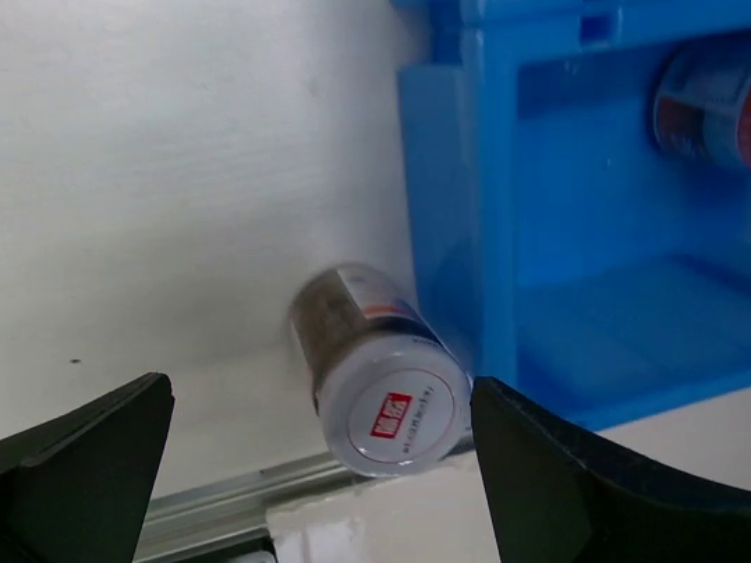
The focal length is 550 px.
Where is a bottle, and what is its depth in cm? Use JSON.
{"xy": [390, 390], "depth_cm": 21.0}
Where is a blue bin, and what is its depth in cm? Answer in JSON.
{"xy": [609, 275], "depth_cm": 31.9}
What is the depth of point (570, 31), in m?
0.151
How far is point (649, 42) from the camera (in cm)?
15.7
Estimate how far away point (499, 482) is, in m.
0.122
